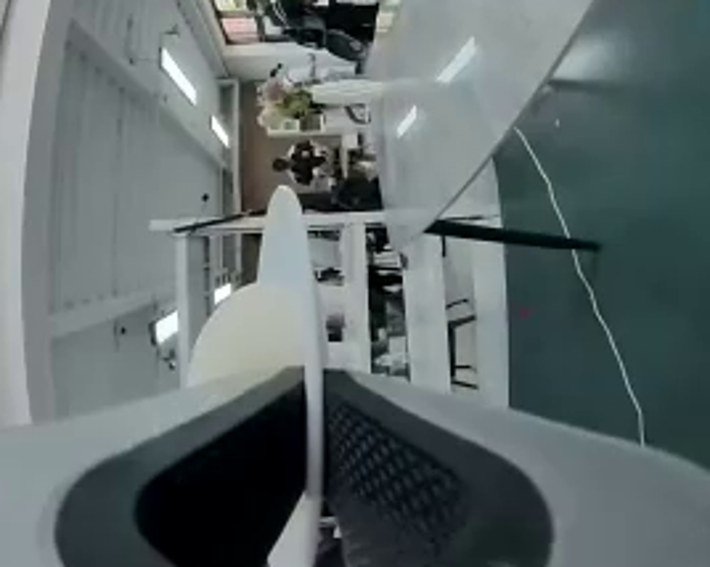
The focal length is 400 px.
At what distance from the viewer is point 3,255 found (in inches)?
62.41

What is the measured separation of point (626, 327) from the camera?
3.976 feet

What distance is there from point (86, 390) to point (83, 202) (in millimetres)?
1427

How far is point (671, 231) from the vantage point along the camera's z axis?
982mm

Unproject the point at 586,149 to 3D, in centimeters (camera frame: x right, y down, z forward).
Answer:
(83.5, -43.5, 127.1)

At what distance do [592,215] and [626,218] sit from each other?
0.550ft

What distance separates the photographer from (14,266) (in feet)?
5.257

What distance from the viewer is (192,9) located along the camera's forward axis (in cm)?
414.4

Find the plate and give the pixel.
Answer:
(282, 274)

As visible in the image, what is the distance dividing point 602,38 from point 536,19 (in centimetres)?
109.3

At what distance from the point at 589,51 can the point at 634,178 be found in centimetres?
47.3

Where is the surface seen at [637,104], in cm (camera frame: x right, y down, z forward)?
(87.2, -48.9, 100.3)

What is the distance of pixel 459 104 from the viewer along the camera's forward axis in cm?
56.7

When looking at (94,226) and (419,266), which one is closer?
(419,266)

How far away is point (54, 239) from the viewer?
2236 millimetres

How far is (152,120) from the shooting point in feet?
12.175

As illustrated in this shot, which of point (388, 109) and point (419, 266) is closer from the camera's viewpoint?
point (388, 109)

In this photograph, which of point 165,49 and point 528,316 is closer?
point 528,316
